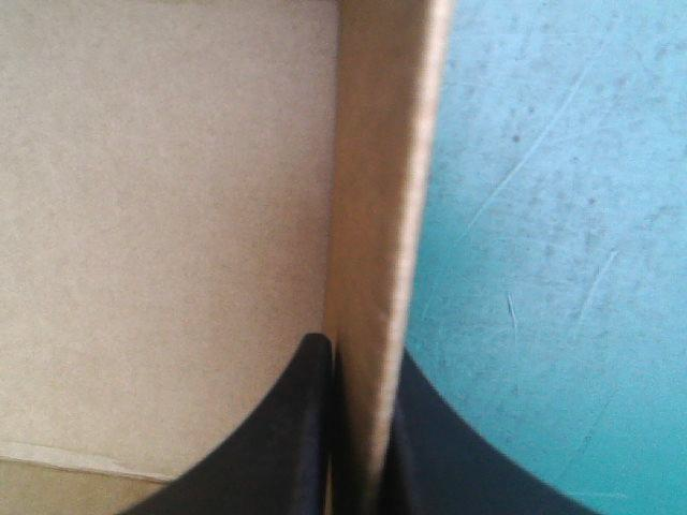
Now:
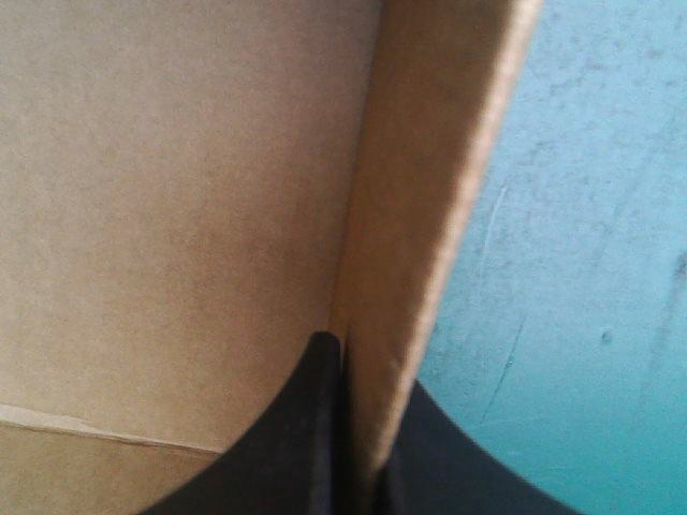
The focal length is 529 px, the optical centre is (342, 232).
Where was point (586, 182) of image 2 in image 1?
out of view
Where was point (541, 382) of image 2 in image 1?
[622, 463]
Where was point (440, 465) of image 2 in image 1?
on the gripper
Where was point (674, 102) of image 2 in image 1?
out of view
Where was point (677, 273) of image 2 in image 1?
out of view
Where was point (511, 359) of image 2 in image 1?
[593, 435]
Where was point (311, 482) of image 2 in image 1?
on the gripper
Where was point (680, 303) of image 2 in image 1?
out of view
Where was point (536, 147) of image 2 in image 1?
[657, 212]
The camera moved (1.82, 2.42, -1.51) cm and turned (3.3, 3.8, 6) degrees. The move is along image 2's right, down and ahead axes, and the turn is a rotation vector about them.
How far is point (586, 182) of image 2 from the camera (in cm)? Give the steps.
In image 1: out of view, so can't triangulate
Depth ≈ 19.3 cm
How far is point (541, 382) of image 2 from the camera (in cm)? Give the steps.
In image 1: (622, 463)
Lens distortion: small
With the camera's turn undone = (622, 463) rotated by (-3.3, -3.8, -6) degrees = (609, 463)
Parallax in y = 463 − 382 = 81 px
Pixels from centre = 463 − 232 = 231 px
Depth = (focal length × move down − pixels from centre × move ahead) / parallax = (529 × 2.42 − 231 × (-1.51)) / 81 = (1280.18 − (-348.81)) / 81 = 1628.99 / 81 = 20.1 cm
